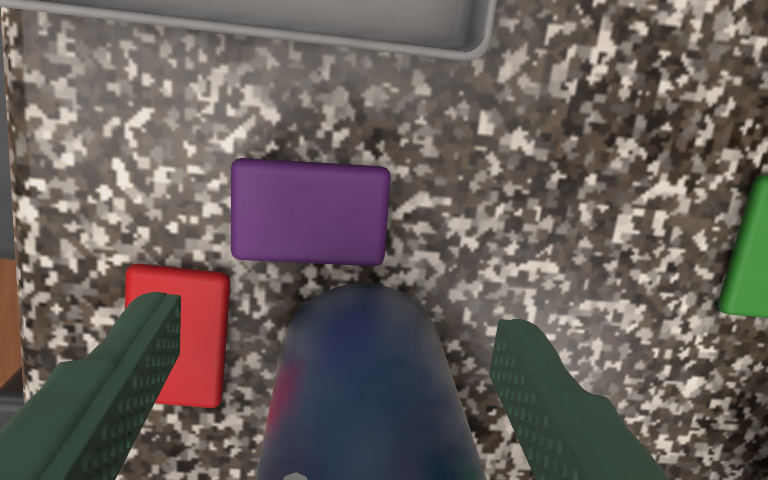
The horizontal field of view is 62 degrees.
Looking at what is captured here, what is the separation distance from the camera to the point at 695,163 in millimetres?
254

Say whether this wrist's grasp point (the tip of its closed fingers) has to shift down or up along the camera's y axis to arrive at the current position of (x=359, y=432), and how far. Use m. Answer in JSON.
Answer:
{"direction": "down", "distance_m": 0.024}

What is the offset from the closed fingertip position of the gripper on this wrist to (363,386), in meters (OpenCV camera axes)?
(0.005, 0.017, 0.016)

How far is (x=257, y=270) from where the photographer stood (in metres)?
0.255

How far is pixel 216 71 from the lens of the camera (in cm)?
23.2

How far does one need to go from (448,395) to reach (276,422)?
5.3 centimetres

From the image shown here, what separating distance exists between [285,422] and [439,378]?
0.169 ft

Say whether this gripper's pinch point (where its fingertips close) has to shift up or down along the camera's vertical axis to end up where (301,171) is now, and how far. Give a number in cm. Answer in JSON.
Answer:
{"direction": "up", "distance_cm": 5.0}

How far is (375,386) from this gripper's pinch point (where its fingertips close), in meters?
0.025

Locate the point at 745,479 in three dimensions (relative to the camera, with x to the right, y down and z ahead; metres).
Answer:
(0.171, 0.113, 0.303)

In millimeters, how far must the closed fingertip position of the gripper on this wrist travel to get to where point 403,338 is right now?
55

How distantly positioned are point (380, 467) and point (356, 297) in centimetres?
10.3

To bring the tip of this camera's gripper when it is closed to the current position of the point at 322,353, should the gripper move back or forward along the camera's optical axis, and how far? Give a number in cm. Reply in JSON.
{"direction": "forward", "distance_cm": 4.2}

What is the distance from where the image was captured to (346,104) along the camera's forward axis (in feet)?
0.781

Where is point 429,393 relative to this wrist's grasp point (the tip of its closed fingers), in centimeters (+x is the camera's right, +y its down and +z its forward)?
(2.5, 2.0, 2.2)

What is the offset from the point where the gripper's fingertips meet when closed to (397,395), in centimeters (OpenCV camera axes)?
(1.5, 1.9, 1.3)

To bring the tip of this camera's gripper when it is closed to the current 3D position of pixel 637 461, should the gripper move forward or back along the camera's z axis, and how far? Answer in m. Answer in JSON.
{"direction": "back", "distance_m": 0.056}

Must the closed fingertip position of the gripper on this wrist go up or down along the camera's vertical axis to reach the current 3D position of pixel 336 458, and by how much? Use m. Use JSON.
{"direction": "down", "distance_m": 0.027}

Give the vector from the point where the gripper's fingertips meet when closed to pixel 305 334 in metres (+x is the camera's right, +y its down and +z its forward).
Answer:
(-0.017, 0.009, 0.065)

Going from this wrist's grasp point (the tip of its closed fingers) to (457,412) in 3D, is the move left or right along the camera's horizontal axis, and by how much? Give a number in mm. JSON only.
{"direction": "right", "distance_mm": 34}
